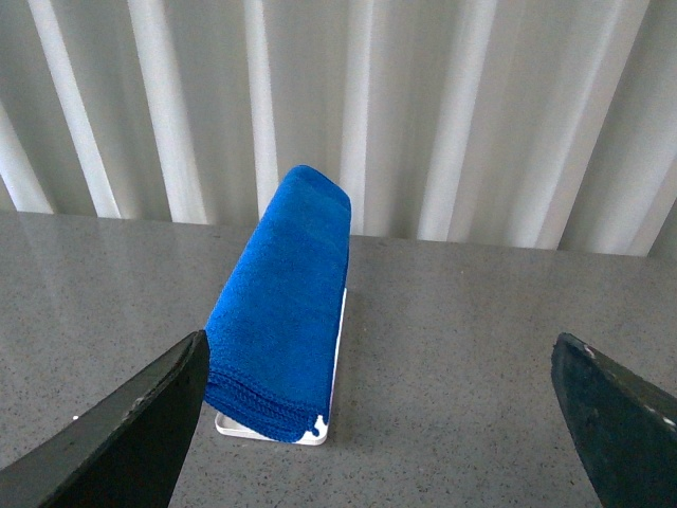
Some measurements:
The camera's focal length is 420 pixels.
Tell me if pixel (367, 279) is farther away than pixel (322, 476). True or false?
True.
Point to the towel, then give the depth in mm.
(280, 302), 330 mm
